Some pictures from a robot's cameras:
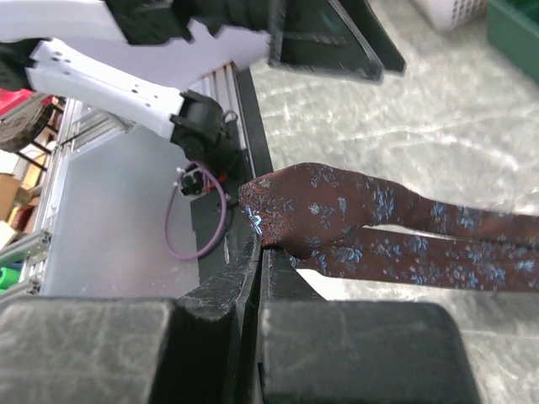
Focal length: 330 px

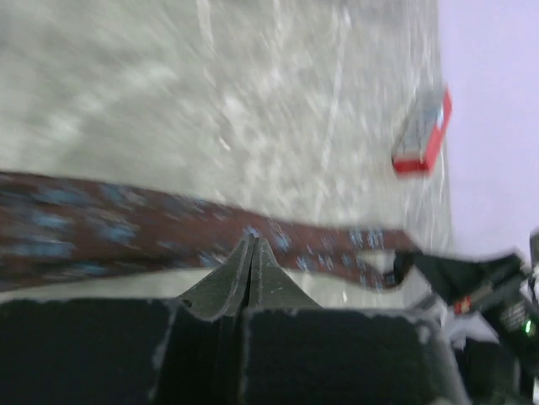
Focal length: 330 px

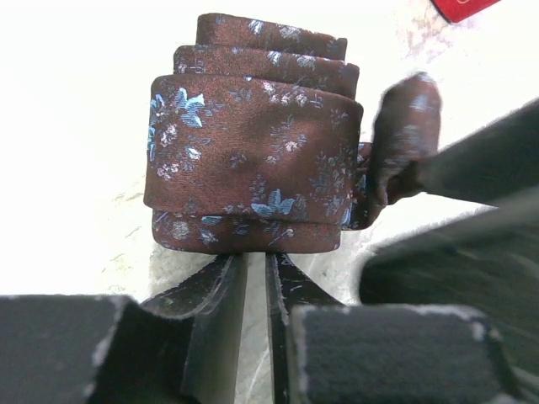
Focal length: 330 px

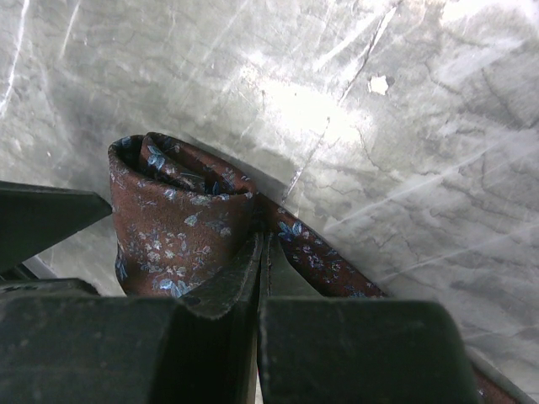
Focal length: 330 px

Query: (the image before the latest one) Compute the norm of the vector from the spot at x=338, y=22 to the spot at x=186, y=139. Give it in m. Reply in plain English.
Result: The segment joining the spot at x=338, y=22 and the spot at x=186, y=139 has a length of 0.134 meters.
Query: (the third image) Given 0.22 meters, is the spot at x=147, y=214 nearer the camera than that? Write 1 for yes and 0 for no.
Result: 1
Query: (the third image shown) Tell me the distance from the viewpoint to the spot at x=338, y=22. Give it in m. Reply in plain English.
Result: The spot at x=338, y=22 lies at roughly 0.184 meters from the camera.
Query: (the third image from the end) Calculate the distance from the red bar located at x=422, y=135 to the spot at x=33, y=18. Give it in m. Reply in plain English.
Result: The estimated distance from the spot at x=33, y=18 to the red bar located at x=422, y=135 is 0.496 meters.
